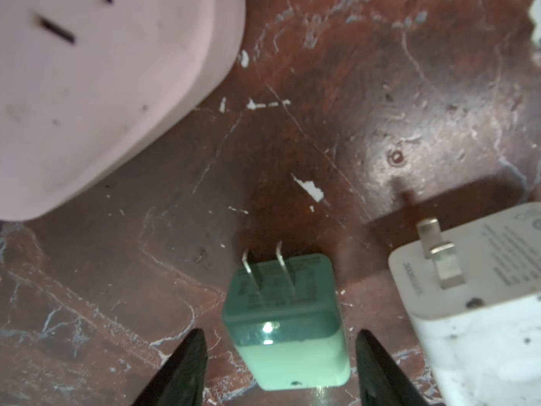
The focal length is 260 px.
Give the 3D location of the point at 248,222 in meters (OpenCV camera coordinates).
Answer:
(-0.008, 0.007, 0.102)

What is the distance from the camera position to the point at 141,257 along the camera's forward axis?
0.12m

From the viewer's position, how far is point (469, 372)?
0.264 ft

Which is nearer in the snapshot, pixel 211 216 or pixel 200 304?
pixel 211 216

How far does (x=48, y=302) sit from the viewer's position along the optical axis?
0.14m

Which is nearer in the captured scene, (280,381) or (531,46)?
(531,46)

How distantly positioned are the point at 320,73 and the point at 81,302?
0.501 ft

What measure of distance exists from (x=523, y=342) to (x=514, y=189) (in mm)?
45

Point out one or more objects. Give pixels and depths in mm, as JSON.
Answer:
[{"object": "white charger", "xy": [510, 307], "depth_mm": 67}, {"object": "marble tabletop", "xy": [435, 88], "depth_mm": 72}, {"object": "green plug", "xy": [286, 325], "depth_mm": 87}, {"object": "pink socket block", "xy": [55, 81], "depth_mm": 55}]

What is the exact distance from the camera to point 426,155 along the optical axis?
3.21 inches

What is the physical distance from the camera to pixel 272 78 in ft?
0.25

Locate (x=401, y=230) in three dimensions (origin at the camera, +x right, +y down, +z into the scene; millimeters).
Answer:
(50, 10, 95)

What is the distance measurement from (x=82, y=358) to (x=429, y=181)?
20.8cm

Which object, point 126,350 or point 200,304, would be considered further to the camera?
point 126,350

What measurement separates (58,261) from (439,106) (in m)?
0.17

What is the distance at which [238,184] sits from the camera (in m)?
0.10

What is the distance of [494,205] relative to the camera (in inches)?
3.40

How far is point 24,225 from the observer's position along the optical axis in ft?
0.39
